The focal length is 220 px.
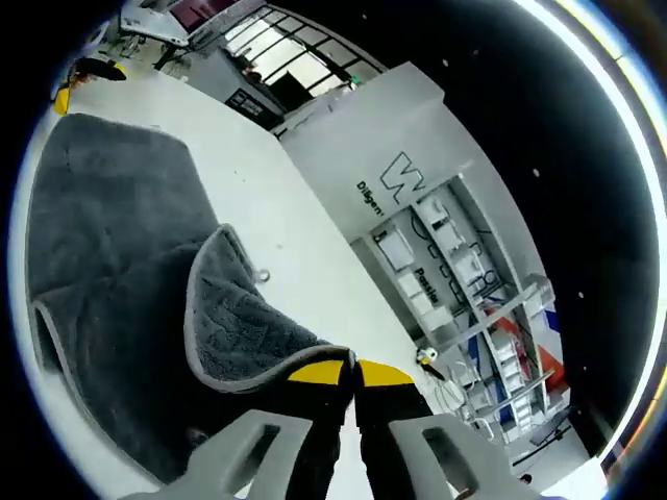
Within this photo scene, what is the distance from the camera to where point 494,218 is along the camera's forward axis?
7.584 feet

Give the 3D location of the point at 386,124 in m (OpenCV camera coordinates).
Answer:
(0.491, -1.719, 2.378)

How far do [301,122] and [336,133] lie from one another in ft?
1.536

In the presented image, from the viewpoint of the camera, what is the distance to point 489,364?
2.574 metres

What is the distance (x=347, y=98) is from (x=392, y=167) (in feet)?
3.707

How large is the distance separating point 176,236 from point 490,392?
406.6 cm

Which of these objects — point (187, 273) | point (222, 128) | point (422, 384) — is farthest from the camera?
point (422, 384)

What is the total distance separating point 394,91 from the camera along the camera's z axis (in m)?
2.207

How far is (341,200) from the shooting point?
106.71 inches

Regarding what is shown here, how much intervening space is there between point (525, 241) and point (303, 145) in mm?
3221

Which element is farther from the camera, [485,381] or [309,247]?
[485,381]

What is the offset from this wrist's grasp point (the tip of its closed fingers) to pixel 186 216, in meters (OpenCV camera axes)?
(-0.246, -0.120, 0.126)

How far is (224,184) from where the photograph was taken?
1.288 feet

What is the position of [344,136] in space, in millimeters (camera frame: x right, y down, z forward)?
(-36, -1566, 2487)

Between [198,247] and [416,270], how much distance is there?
262.4 centimetres

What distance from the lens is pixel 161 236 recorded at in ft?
0.651

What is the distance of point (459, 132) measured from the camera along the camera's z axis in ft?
7.342

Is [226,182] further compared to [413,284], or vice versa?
[413,284]

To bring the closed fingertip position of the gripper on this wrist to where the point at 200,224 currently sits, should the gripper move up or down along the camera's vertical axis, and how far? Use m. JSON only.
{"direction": "up", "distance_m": 0.110}

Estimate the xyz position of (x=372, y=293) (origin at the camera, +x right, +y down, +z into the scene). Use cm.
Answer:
(10.4, 13.5, 89.9)

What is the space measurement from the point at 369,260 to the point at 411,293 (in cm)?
73.1

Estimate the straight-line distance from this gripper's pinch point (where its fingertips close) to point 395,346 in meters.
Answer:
0.701

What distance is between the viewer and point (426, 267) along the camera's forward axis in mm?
2614

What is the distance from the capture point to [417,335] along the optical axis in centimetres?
272.3

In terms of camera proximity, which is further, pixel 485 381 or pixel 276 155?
pixel 485 381

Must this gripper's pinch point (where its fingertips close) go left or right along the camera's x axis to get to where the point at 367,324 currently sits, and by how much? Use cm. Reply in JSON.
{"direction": "right", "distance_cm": 5.0}

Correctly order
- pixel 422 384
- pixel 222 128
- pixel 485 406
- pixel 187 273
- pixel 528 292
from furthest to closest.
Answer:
pixel 485 406 > pixel 528 292 > pixel 422 384 > pixel 222 128 > pixel 187 273
